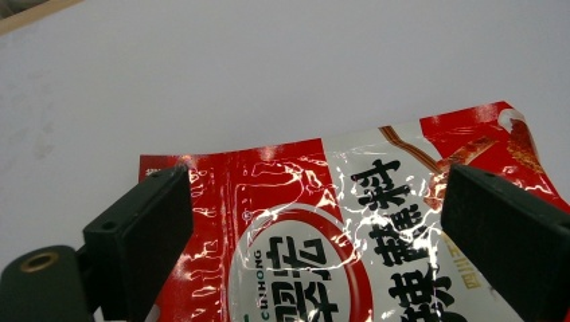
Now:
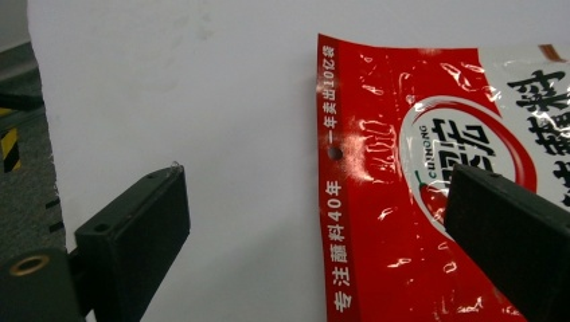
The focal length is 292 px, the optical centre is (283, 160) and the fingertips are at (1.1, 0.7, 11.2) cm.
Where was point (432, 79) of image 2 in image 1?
[272, 185]
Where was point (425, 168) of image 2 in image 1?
[257, 308]
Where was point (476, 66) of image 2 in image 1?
[320, 160]
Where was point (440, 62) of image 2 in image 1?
[282, 161]
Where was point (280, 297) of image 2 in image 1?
out of view
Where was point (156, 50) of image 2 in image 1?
out of view
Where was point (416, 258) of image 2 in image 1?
out of view
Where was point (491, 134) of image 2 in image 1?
[329, 249]
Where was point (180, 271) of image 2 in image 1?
out of view
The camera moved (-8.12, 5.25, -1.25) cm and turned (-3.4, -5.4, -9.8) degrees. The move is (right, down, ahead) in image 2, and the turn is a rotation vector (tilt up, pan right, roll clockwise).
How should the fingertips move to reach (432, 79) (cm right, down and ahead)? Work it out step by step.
Same point in image 1: (272, 185)
Lens distortion: small
With the camera's turn undone = (272, 185) rotated by (3.4, 5.4, 9.8) degrees = (297, 168)
Shift in x = 297 - 432 = -135 px
Pixels from centre = 297 - 283 = 14 px
Depth = (focal length · move right - pixels from centre · move ahead) / shift = (292 · (-8.12) - 14 · (-1.25)) / (-135) = (-2371.04 - (-17.5)) / (-135) = -2353.54 / (-135) = 17.4 cm
Right of the camera = (x - centre x) · depth / focal length = (432 - 283) · 17.4 / 292 = 8.9 cm
Down from the camera = (y - centre y) · depth / focal length = (79 - 160) · 17.4 / 292 = -4.8 cm
From the fingertips = (right, down, depth) - fingertips = (8.9, -4.8, 17.4) - (1.1, 0.7, 11.2) = (7.8, -5.5, 6.2) cm
Between the fingers? no
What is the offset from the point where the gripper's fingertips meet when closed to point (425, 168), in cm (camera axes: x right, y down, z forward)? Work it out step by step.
Same point in image 1: (257, 308)
Lens distortion: small
With the camera's turn undone = (257, 308) rotated by (3.4, 5.4, 9.8) degrees = (262, 282)
Shift in x = 262 - 425 = -163 px
Pixels from centre = 262 - 283 = -21 px
Depth = (focal length · move right - pixels from centre · move ahead) / shift = (292 · (-8.12) - (-21) · (-1.25)) / (-163) = (-2371.04 - 26.25) / (-163) = -2397.29 / (-163) = 14.7 cm
Right of the camera = (x - centre x) · depth / focal length = (425 - 283) · 14.7 / 292 = 7.1 cm
Down from the camera = (y - centre y) · depth / focal length = (168 - 160) · 14.7 / 292 = 0.4 cm
From the fingertips = (right, down, depth) - fingertips = (7.1, 0.4, 14.7) - (1.1, 0.7, 11.2) = (6.0, -0.3, 3.5) cm
Between the fingers? no
